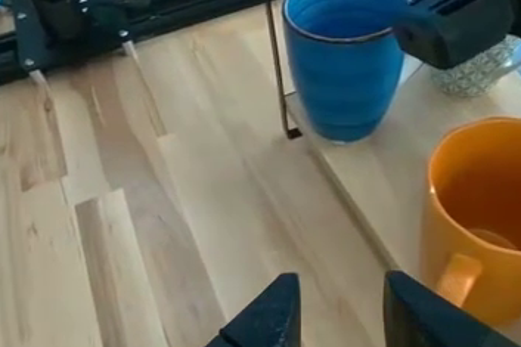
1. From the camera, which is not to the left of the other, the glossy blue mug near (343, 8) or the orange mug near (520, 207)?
the orange mug
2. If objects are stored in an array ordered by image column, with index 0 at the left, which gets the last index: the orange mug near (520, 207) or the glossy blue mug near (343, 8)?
the orange mug
